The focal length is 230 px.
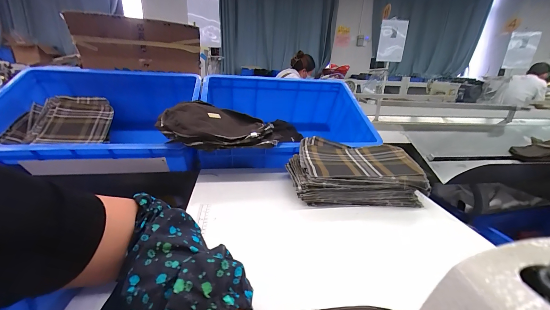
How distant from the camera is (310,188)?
0.486 m

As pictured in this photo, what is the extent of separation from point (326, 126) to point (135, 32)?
30.88 inches

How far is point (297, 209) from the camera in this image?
1.584 ft

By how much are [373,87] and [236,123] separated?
2067 mm

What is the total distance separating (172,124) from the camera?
54.9 cm

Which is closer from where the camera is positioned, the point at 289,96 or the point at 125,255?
the point at 125,255

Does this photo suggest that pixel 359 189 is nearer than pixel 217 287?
No

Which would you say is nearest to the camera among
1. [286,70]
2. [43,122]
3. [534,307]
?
[534,307]

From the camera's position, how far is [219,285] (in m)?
0.212

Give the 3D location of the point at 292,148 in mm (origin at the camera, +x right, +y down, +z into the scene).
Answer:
(46, -16, 629)

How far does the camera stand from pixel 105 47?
0.787m

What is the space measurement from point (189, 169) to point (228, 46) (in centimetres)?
208.3

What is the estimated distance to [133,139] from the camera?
2.706ft

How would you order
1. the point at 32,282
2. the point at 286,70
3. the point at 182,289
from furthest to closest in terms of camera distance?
the point at 286,70, the point at 32,282, the point at 182,289

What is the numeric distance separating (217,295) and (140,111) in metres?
0.774

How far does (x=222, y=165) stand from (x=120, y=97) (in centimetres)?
46.3

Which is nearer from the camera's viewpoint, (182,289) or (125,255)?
(182,289)

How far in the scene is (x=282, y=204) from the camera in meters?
0.490

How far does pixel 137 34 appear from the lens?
79.6 cm

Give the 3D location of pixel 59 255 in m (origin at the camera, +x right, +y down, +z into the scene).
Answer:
(-0.230, 0.108, 0.250)

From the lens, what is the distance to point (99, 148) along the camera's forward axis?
1.775 feet

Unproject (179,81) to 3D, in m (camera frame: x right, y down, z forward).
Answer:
(-0.313, -0.242, 0.768)

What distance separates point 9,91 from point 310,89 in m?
0.911
